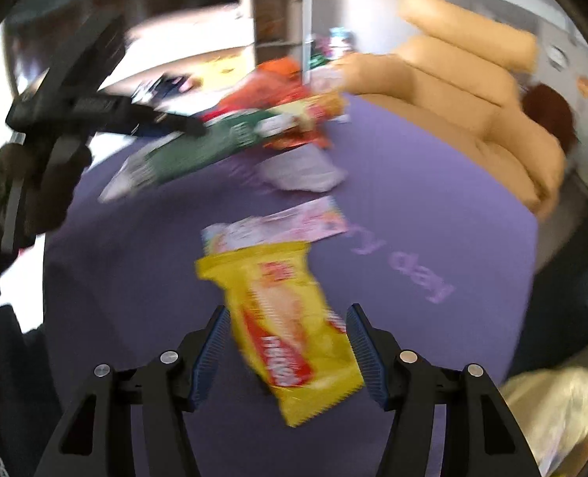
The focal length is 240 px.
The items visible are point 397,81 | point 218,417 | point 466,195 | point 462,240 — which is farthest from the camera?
point 397,81

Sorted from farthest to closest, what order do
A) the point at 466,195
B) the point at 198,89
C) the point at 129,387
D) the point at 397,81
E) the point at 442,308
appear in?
1. the point at 198,89
2. the point at 397,81
3. the point at 466,195
4. the point at 442,308
5. the point at 129,387

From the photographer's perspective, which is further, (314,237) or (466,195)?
(466,195)

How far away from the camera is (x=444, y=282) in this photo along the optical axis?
177 millimetres

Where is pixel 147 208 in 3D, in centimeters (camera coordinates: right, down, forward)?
(-15.2, -3.3, 22.0)

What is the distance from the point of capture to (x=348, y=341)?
0.144m

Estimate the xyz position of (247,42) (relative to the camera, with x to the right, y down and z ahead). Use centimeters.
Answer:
(-31.1, -137.1, 125.9)

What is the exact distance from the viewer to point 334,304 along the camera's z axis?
164mm

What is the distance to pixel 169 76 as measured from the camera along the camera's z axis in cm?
131.3

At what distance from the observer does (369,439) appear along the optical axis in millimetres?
105

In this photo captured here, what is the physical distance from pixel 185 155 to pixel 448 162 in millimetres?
345

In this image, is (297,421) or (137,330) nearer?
(297,421)

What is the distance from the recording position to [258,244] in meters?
0.183

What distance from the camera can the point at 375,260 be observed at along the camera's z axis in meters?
0.189

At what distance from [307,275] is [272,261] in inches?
1.06

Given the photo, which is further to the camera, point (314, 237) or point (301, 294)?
point (314, 237)

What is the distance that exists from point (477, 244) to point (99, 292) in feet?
1.211

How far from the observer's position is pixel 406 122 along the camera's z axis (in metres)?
0.370

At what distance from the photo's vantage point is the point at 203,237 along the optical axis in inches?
7.78

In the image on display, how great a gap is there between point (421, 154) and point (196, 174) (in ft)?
0.987

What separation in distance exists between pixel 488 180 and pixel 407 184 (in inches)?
7.10

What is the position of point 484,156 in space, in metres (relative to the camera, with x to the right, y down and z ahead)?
(0.468, -0.207, 0.436)

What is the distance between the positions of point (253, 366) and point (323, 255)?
99 mm
